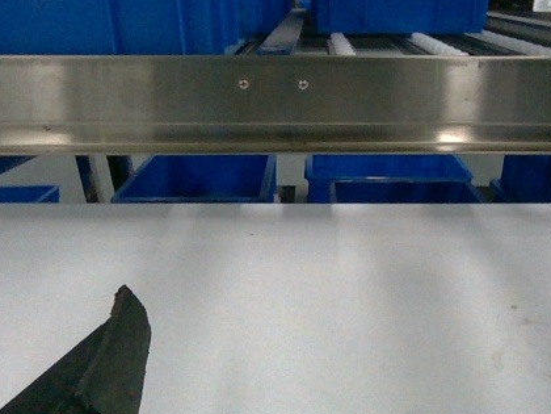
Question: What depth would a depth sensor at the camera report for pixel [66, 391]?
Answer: roughly 3.3 in

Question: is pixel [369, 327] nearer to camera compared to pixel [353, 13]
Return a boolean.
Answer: true

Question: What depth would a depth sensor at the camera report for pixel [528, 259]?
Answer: roughly 20.3 in

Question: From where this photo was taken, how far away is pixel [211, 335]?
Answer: roughly 17.6 in

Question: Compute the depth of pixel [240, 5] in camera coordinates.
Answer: roughly 26.4 in

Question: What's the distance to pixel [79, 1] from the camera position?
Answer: roughly 19.7 in

